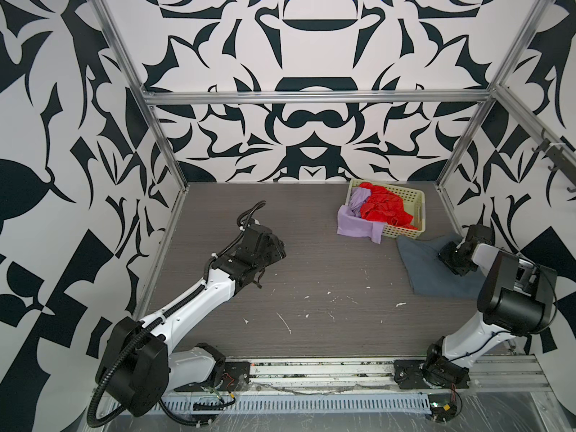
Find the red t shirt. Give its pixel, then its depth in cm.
(384, 205), 102.4 cm
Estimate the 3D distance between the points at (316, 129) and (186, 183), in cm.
65.9
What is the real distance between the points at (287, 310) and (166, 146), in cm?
79.6
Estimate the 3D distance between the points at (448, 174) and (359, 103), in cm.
54.2
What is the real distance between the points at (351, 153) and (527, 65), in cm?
61.1
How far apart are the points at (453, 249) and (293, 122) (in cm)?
72.4
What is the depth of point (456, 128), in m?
1.058
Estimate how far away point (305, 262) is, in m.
0.981
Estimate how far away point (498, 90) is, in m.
0.901
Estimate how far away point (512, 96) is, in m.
0.858
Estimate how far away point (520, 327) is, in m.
0.488
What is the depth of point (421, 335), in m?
0.825
